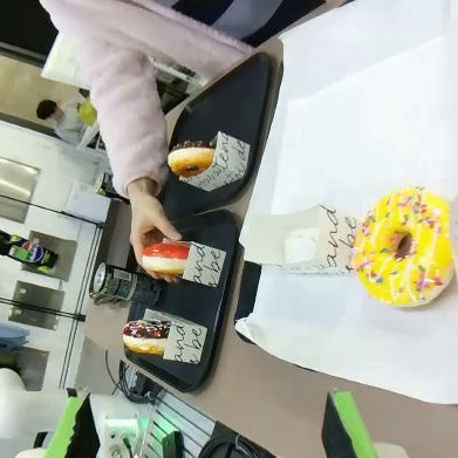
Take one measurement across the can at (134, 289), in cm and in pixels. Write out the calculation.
True size: about 12.0 cm
Opposite edges: (94, 277), (158, 296)
Size in the image = sqrt((158 - 94)^2 + (296 - 277)^2) = 67 px
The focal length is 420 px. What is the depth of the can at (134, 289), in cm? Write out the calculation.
Distance = focal length * true size / size in the image = 420 * 12.0 / 67 = 75.2 cm
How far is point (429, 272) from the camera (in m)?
0.265
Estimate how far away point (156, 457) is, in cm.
92.8
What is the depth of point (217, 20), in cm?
68.1
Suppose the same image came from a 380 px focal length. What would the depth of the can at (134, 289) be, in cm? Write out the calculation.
Distance = focal length * true size / size in the image = 380 * 12.0 / 67 = 68.1 cm
